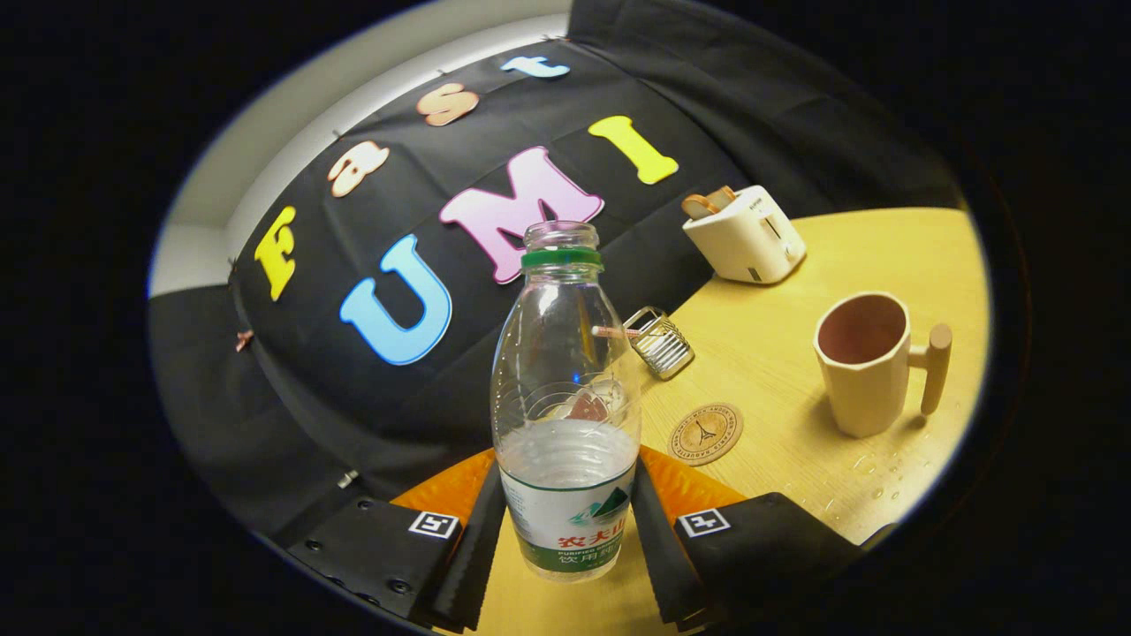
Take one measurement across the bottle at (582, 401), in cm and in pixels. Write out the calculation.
Actual span ≈ 5.5 cm
Edge pixels: (491, 400), (639, 402)
Span in the image = √((639 − 491)² + (402 − 400)²) = 148 px
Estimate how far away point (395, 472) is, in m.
0.669
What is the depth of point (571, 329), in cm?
9.7
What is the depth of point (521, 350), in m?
0.098
